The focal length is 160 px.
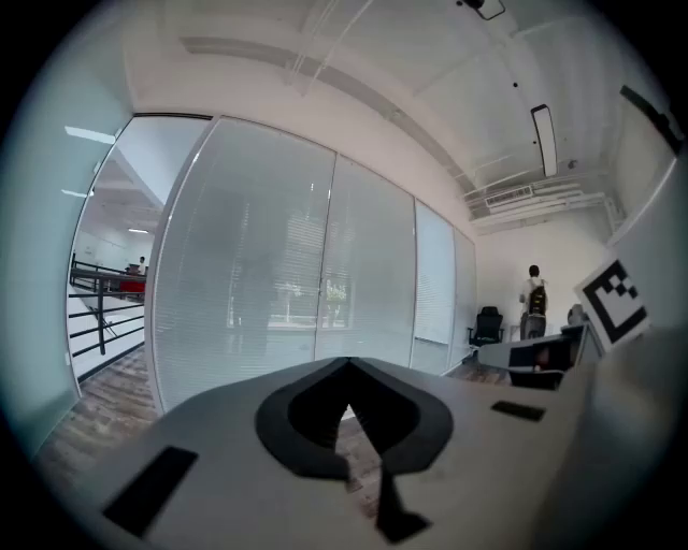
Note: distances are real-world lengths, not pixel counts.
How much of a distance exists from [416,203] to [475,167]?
83.69 inches

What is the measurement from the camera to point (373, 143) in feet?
6.34

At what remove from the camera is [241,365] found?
102.4 cm

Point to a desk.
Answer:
(538,349)

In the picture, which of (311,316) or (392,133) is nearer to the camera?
(311,316)

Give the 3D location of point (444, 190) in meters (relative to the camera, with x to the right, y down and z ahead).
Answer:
(2.045, -1.777, 2.836)

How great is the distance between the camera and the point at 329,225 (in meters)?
1.49

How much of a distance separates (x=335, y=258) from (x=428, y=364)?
2099 millimetres

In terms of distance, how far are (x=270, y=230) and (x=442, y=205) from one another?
3.00 m

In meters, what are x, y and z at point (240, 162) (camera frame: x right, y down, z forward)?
(-0.932, -1.004, 1.110)

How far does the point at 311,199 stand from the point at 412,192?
1.64 m

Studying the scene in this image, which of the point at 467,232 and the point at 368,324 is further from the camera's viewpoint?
the point at 467,232

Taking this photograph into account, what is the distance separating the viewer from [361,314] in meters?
1.58

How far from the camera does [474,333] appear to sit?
2.92 meters

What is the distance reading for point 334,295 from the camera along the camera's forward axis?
145.6 centimetres

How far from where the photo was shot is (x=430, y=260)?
7.447ft

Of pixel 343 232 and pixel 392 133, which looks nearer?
pixel 343 232

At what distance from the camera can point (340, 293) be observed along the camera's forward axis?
1485 mm
